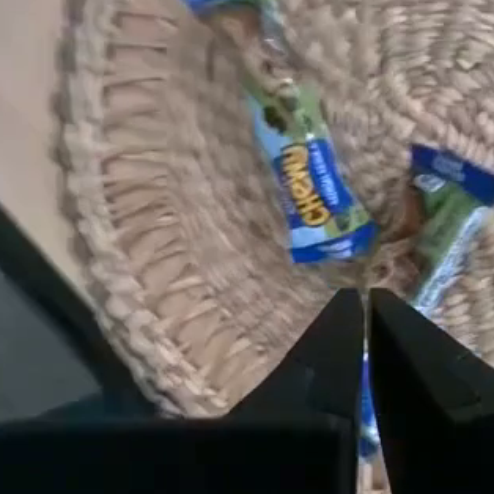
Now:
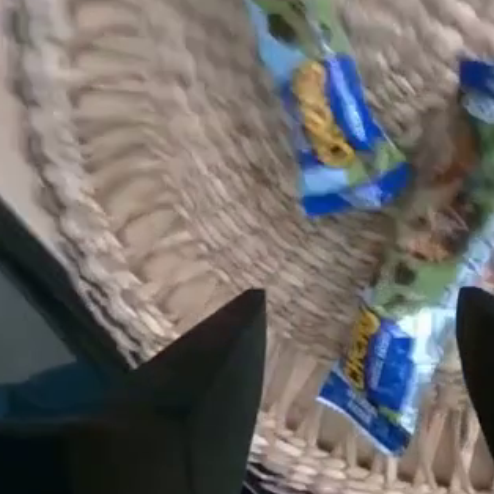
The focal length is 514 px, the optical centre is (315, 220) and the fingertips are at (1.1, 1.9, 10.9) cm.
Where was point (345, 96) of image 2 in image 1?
[322, 171]
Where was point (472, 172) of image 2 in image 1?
[420, 230]
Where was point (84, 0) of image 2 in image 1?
[116, 89]
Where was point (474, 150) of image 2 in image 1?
[421, 213]
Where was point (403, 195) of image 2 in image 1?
[370, 248]
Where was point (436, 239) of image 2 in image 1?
[395, 283]
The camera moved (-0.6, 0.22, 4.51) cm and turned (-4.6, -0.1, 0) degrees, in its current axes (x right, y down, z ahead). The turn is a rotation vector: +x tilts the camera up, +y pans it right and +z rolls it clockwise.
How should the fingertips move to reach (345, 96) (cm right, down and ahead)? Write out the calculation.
Same point in image 1: (322, 171)
Lens distortion: small
Corrected for the turn = (322, 171) rotated by (4.6, 0.1, 0) degrees = (323, 129)
Shift in y = 129 − 96 = 33 px
Pixels from centre = 129 − 220 = -91 px
Depth = (focal length × move down − pixels from centre × move ahead) / shift = (514 × 0.22 − (-91) × 4.51) / 33 = (113.08 − (-410.41)) / 33 = 523.49 / 33 = 15.9 cm
Right of the camera = (x − centre x) × depth / focal length = (345 − 315) × 15.9 / 514 = 0.9 cm
Down from the camera = (y − centre y) × depth / focal length = (96 − 220) × 15.9 / 514 = -3.8 cm
From the fingertips = (right, down, depth) − fingertips = (0.9, -3.8, 15.9) − (1.1, 1.9, 10.9) = (-0.2, -5.7, 5.0) cm
Between the fingers? no
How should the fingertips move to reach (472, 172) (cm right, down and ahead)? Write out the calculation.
Same point in image 1: (420, 230)
Lens distortion: small
Corrected for the turn = (420, 230) rotated by (4.6, 0.1, 0) degrees = (421, 189)
Shift in x = 421 − 472 = -51 px
Pixels from centre = 421 − 315 = 106 px
Depth = (focal length × move right − pixels from centre × move ahead) / shift = (514 × (-0.6) − 106 × 4.51) / (-51) = (-308.4 − 478.06) / (-51) = -786.46 / (-51) = 15.4 cm
Right of the camera = (x − centre x) × depth / focal length = (472 − 315) × 15.4 / 514 = 4.7 cm
Down from the camera = (y − centre y) × depth / focal length = (172 − 220) × 15.4 / 514 = -1.4 cm
From the fingertips = (right, down, depth) − fingertips = (4.7, -1.4, 15.4) − (1.1, 1.9, 10.9) = (3.6, -3.3, 4.5) cm
Between the fingers? no
